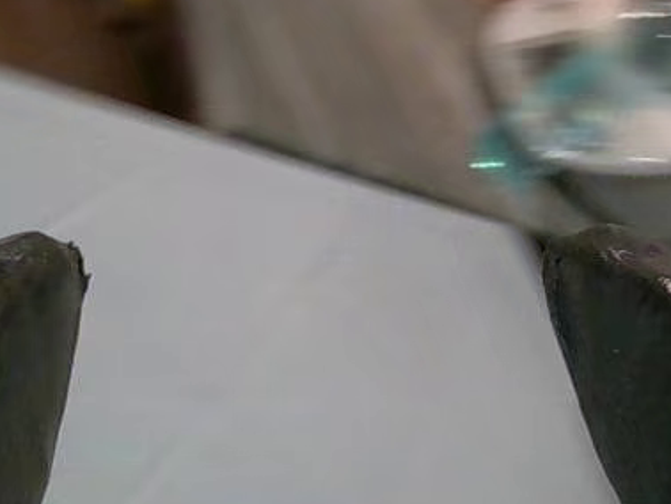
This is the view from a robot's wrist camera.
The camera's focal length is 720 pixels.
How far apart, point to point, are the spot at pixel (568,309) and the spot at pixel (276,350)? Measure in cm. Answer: 26.9 cm
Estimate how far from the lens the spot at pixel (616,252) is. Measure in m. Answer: 0.089 m
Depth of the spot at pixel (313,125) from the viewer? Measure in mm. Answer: 478 mm
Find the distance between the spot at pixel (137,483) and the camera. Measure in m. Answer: 0.278 m
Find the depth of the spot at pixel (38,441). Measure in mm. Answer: 82 mm
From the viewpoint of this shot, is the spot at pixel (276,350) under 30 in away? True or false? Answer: true
